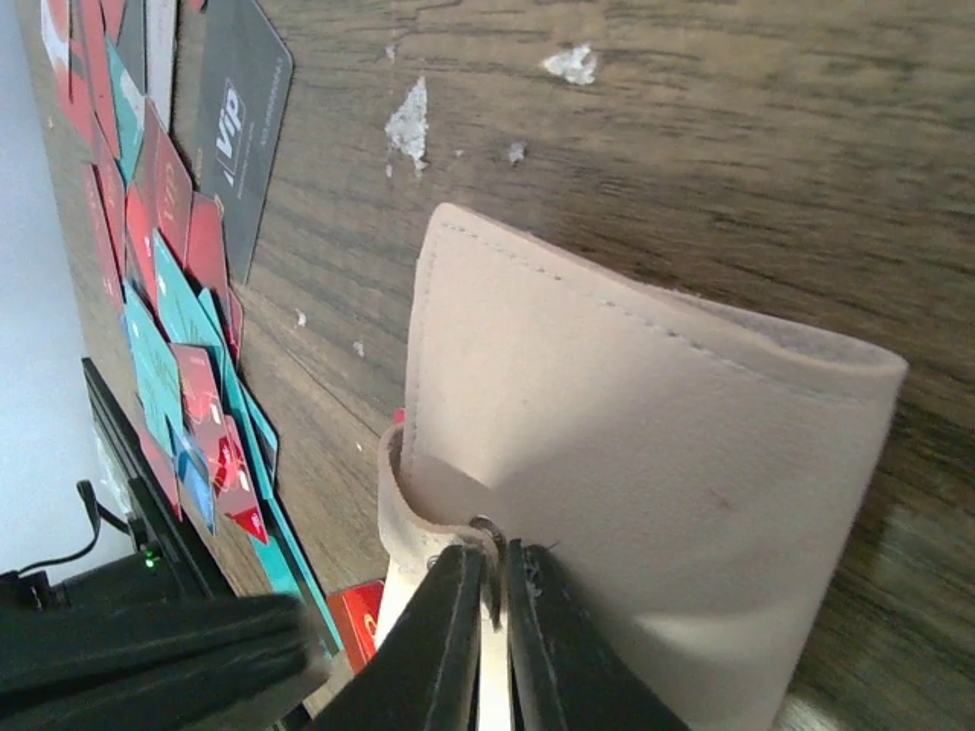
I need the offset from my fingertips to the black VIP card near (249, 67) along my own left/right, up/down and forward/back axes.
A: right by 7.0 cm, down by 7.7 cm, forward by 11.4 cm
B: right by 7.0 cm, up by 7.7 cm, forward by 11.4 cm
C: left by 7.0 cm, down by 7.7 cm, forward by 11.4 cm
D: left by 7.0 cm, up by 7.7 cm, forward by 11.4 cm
D
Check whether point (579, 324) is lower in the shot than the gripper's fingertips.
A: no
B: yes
A
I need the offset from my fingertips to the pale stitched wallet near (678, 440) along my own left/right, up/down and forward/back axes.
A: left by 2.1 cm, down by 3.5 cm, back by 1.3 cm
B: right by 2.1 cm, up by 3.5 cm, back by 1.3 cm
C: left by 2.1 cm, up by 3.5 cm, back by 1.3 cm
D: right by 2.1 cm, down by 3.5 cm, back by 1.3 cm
B
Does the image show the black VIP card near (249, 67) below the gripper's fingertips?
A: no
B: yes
A
